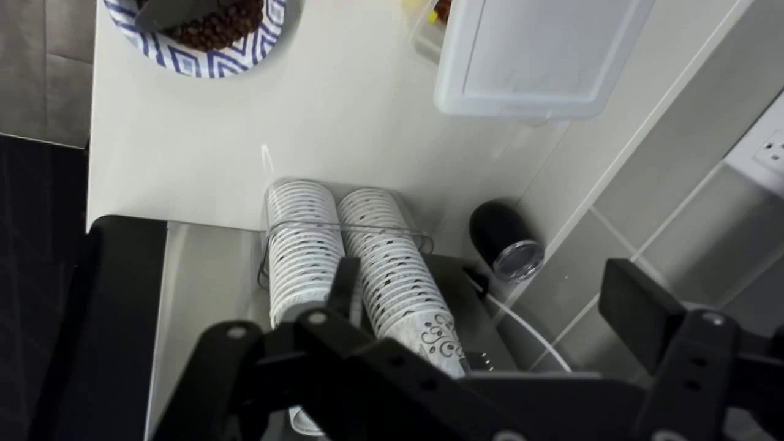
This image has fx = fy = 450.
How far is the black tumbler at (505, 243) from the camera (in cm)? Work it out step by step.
True span: about 13.1 cm
Edges: (479, 206), (530, 277)
Span in pixels = sqrt((530 - 479)^2 + (277 - 206)^2) = 87 px
Depth = focal length * true span / span in pixels = 450 * 13.1 / 87 = 67.8 cm
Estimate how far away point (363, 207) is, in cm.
59.3
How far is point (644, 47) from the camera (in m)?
0.557
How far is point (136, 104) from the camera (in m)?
0.469
